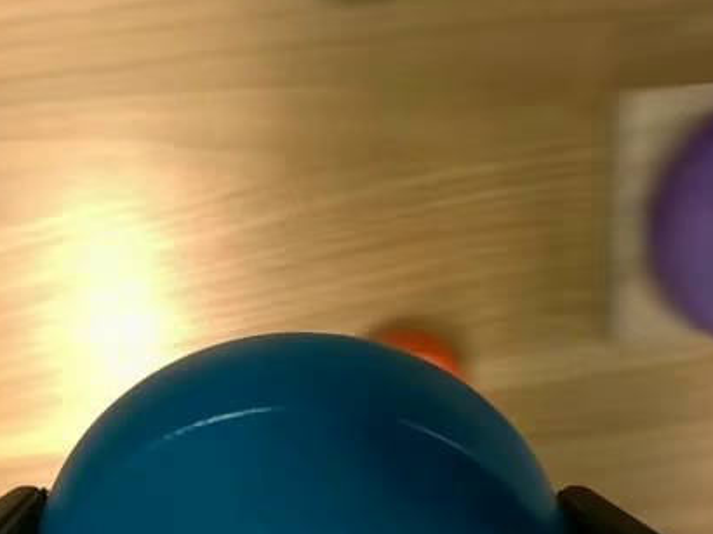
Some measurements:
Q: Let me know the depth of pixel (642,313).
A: 23 centimeters
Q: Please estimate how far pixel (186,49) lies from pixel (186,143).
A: 3 centimeters
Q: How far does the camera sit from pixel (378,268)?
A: 24 centimeters
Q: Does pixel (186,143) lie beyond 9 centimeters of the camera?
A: Yes
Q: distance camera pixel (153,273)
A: 23 centimeters
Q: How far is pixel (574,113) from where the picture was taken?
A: 23 centimeters
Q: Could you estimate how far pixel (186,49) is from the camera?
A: 21 centimeters
